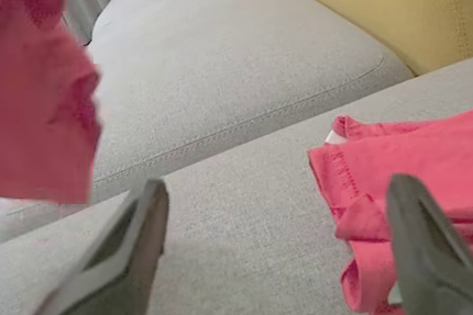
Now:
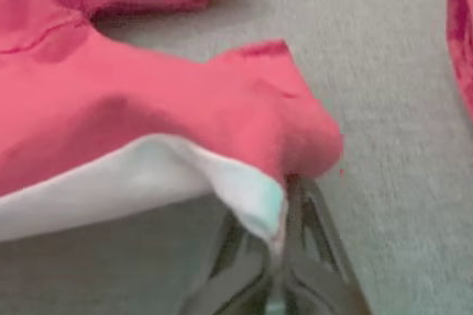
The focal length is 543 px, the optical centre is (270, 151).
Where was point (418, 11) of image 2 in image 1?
[311, 173]
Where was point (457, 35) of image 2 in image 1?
[320, 189]
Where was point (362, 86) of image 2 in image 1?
[277, 239]
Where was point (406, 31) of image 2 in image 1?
[304, 190]
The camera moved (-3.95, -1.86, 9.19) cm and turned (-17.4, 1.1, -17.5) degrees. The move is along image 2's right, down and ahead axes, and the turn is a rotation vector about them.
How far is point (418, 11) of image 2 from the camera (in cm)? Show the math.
Match in image 1: (311, 173)
Lens distortion: small
With the camera's turn undone = (311, 173) rotated by (17.4, -1.1, 17.5) degrees = (319, 18)
Shift in x = 319 - 418 = -99 px
Pixels from centre = 319 - 270 = 49 px
Depth = (focal length * move right - pixels from centre * move ahead) / shift = (543 * (-3.95) - 49 * 9.19) / (-99) = (-2144.85 - 450.31) / (-99) = -2595.16 / (-99) = 26.2 cm
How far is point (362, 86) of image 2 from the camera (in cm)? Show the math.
Match in image 1: (277, 239)
Lens distortion: small
With the camera's turn undone = (277, 239) rotated by (17.4, -1.1, 17.5) degrees = (265, 72)
Shift in x = 265 - 362 = -97 px
Pixels from centre = 265 - 270 = -5 px
Depth = (focal length * move right - pixels from centre * move ahead) / shift = (543 * (-3.95) - (-5) * 9.19) / (-97) = (-2144.85 - (-45.95)) / (-97) = -2098.9 / (-97) = 21.6 cm
